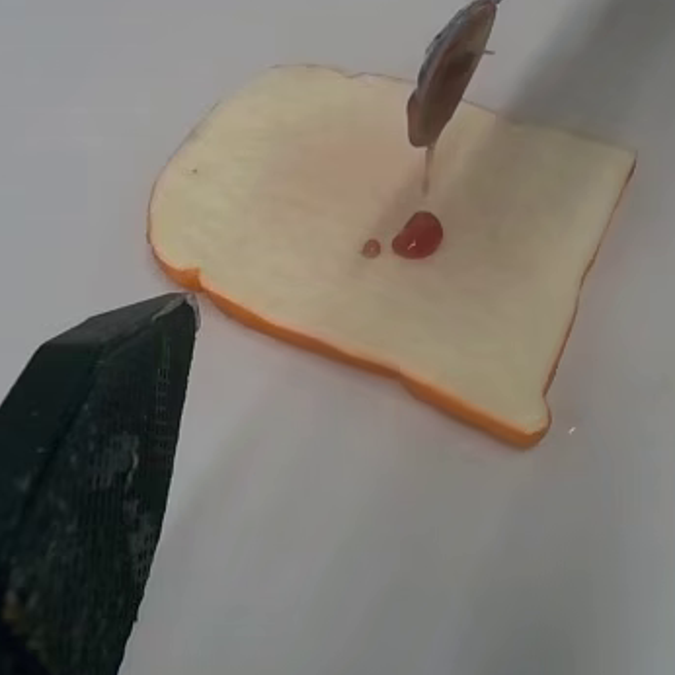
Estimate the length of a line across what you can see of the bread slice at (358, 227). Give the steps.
Real size ≈ 13.2 cm
Edge pixels: (169, 165), (577, 299)
Size in pixels = sqrt((577 - 169)^2 + (299 - 165)^2) = 429 px
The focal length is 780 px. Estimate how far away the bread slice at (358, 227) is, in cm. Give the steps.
Depth = focal length * real size / size in pixels = 780 * 13.2 / 429 = 24.0 cm
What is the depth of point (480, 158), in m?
0.251
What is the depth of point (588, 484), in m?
0.191
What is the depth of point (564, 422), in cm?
20.1
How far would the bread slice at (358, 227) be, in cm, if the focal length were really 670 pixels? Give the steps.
Depth = focal length * real size / size in pixels = 670 * 13.2 / 429 = 20.6 cm
